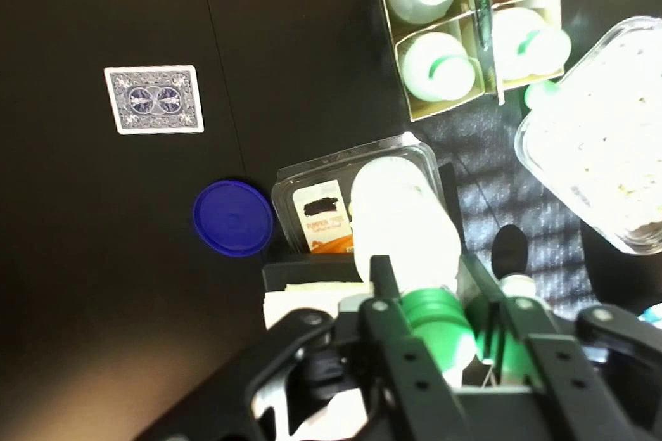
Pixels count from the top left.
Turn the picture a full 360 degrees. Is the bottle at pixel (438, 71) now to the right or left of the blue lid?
Right
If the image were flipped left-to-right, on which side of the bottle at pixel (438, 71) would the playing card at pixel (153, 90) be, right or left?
Right
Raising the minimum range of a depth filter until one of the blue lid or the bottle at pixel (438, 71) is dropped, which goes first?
The bottle
